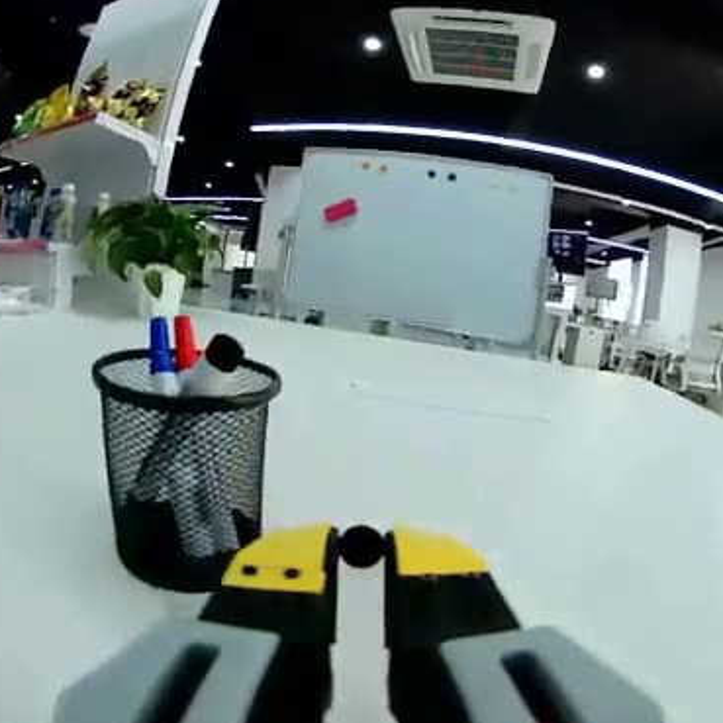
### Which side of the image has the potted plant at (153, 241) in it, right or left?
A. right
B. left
B

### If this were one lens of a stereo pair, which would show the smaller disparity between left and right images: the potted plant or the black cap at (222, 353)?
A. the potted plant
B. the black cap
A

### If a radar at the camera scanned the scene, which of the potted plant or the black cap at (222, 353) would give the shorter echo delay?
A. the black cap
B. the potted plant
A

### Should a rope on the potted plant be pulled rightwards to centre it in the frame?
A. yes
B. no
A

